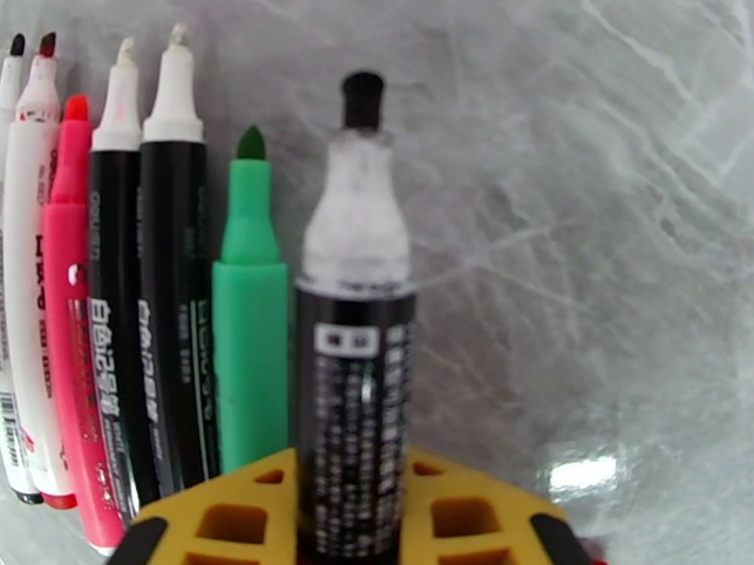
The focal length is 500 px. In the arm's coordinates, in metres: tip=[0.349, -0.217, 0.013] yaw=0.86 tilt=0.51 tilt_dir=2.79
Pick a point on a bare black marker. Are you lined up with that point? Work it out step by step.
Bare black marker: at (354, 380)
Going straight down, the gripper lands at: (363, 464)
Gap right in the image: about 0.005 m
Gap up in the image: about 0.029 m
Image right, in the arm's axes = (cos(yaw), sin(yaw)) = (cos(0.86), sin(0.86)) = (0.652, 0.758)
Image up, in the arm's axes = (-sin(yaw), cos(yaw)) = (-0.758, 0.652)
Move = gap right * image right + gap up * image up = 0.005 * (0.652, 0.758) + 0.029 * (-0.758, 0.652) = (-0.019, 0.023) m
New position = tip + move = (0.349, -0.217) + (-0.019, 0.023) = (0.330, -0.194) m
Distance to move = sqrt((-0.019)^2 + 0.023^2) = 0.030 m
Lined up (within 0.02 m)? 0.030 >= 0.02, so no
